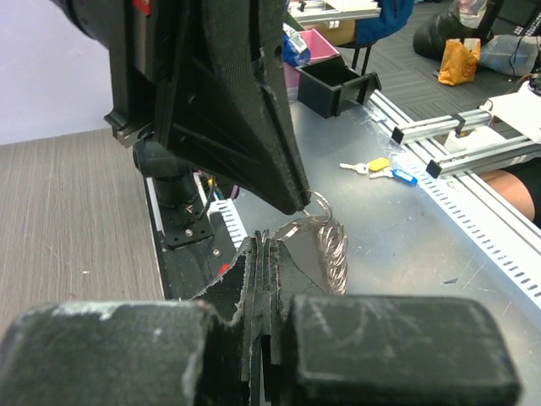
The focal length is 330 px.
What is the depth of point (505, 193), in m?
0.668
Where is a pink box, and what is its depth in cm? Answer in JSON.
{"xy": [322, 50], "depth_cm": 84.1}
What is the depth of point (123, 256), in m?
0.478
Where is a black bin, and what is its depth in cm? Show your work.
Pixel: (331, 88)
Edge pixels: (298, 97), (376, 74)
Size in the image = √((376 - 298)² + (97 - 74)²) = 81 px
Actual size ≈ 17.7 cm
Distance from the camera = focal length · actual size / size in the image = 330 · 17.7 / 81 = 72.1 cm
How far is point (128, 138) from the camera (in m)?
0.161
